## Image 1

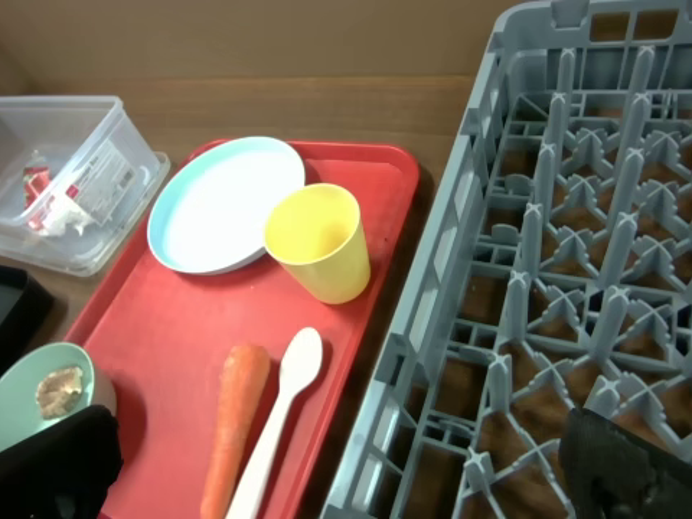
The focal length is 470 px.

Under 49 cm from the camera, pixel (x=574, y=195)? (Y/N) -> Y
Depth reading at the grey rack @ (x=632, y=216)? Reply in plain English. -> 27.0 cm, roughly.
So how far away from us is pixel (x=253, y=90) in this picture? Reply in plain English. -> Its depth is about 63.4 cm.
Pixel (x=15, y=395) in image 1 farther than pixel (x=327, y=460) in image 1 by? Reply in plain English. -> Roughly 7.2 cm.
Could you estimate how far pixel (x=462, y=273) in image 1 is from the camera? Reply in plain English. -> I'd say 35.5 cm.
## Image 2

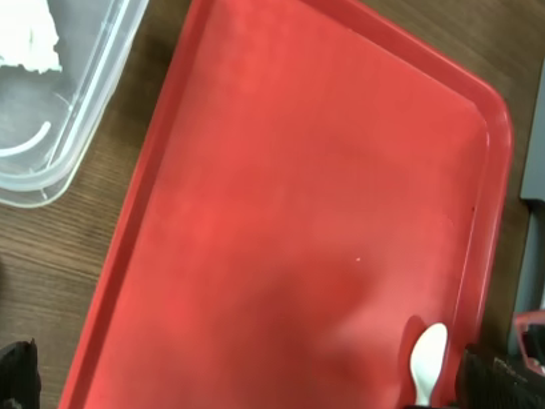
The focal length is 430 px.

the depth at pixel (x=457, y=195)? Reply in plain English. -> Estimated at 37.7 cm.
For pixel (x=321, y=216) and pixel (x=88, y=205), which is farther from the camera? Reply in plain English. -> The more distant is pixel (x=321, y=216).
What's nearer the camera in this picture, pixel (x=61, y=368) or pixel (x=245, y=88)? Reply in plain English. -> Pixel (x=61, y=368) is nearer the lens.
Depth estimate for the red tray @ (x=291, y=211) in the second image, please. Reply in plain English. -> It's 30.3 cm away.
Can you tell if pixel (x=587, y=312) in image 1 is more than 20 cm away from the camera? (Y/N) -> Y
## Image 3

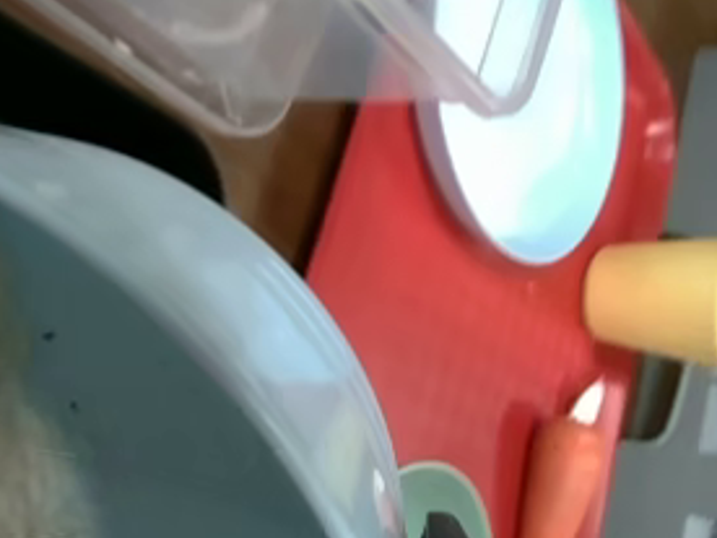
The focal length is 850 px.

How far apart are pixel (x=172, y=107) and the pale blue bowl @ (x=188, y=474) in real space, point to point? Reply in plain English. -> 16.9 cm
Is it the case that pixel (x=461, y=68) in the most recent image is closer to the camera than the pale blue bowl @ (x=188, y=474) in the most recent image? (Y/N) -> N
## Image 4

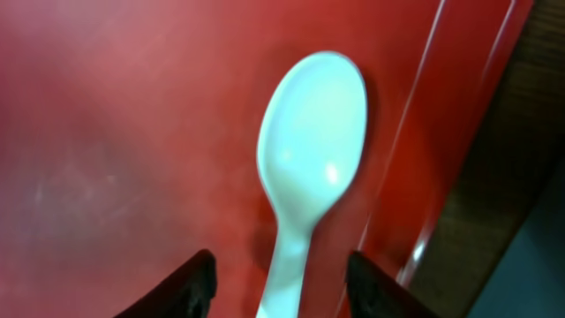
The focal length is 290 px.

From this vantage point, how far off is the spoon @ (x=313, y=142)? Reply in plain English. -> Its depth is about 8.9 cm.
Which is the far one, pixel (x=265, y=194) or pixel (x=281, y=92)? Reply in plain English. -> Pixel (x=265, y=194), by depth.
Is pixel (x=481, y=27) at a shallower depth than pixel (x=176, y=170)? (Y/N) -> Y
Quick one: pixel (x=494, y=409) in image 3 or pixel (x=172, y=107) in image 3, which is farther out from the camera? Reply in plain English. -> Pixel (x=494, y=409) in image 3 is further.
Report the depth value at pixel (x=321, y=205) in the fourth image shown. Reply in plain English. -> I'd say 9.6 cm.
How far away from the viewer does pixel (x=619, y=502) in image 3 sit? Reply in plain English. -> I'd say 53.8 cm.
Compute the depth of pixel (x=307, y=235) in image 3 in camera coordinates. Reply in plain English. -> 31.5 cm.
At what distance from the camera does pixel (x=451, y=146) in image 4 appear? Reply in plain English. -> The camera is 8.8 cm from pixel (x=451, y=146) in image 4.
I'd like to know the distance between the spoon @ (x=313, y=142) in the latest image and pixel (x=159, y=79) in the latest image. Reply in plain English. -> About 5.6 cm apart.
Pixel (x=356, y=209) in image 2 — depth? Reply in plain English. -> It's about 32.8 cm away.
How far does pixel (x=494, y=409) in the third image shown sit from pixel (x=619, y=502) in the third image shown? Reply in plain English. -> About 17.5 cm.
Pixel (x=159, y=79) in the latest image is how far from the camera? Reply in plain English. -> Depth: 9.6 cm.
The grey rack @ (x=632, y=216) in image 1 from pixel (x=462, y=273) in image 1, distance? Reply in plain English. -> Around 12.0 cm.
